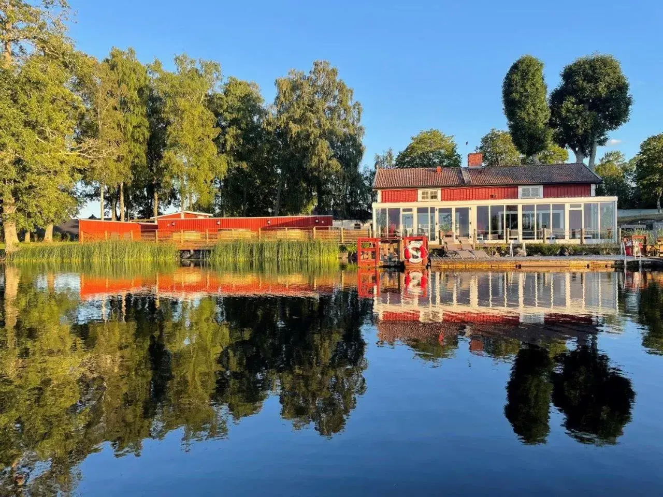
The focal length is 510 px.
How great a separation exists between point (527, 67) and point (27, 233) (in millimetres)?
47218

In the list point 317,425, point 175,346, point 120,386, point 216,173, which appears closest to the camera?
point 317,425

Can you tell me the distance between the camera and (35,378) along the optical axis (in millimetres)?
7094

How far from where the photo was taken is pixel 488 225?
3309cm

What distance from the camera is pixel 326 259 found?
102 feet

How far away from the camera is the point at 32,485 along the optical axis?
4.27m

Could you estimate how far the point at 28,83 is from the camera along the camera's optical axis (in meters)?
32.8

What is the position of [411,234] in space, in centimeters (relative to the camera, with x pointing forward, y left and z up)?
(3312, -521, 93)

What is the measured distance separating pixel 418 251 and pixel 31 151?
24605 mm

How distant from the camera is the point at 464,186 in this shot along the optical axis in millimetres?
34938

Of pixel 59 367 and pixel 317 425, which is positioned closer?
pixel 317 425

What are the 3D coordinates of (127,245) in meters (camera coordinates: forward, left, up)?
(32.03, 12.83, 0.18)

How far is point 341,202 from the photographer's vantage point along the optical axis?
49.7 meters

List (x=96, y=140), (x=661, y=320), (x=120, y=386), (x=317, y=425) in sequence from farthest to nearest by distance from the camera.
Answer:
(x=96, y=140) > (x=661, y=320) > (x=120, y=386) > (x=317, y=425)

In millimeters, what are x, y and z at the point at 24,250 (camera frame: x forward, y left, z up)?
(33344, 20116, -153)

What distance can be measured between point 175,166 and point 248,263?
57.8 ft

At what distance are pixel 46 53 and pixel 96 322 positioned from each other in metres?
31.3

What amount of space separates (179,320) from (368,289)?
7351 millimetres

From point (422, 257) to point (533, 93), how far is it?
30609 mm

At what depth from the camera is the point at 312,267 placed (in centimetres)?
2702

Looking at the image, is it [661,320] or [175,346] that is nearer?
[175,346]

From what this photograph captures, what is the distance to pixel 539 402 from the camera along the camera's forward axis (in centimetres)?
600

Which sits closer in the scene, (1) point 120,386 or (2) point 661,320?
(1) point 120,386
